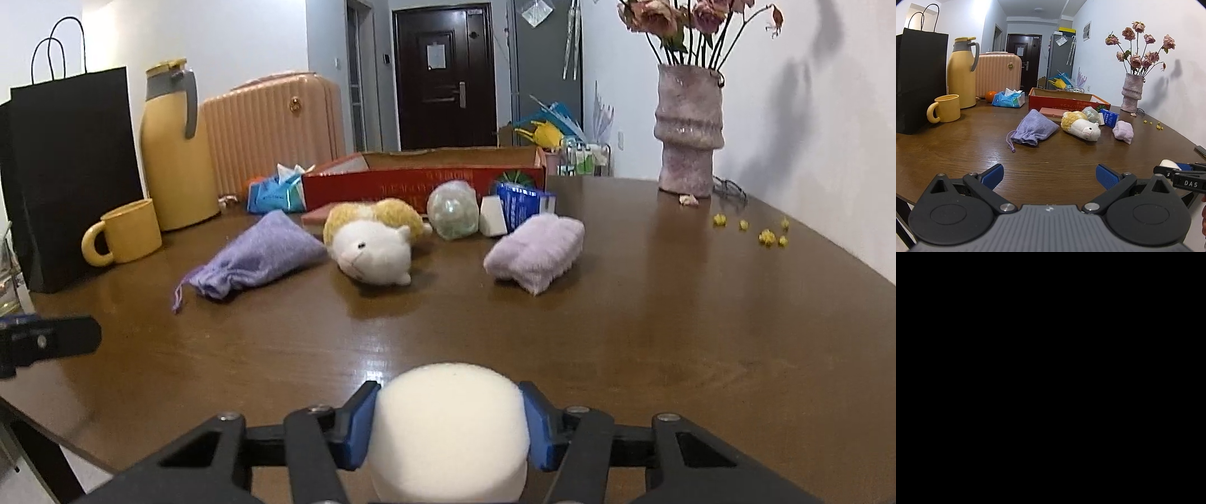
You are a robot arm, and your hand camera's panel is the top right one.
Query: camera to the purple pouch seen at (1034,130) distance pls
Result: roughly 0.346m
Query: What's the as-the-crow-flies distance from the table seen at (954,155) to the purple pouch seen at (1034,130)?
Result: roughly 0.196m
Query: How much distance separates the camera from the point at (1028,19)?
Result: roughly 3.637m
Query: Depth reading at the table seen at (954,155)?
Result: roughly 0.253m
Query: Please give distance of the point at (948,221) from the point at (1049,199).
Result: roughly 0.173m
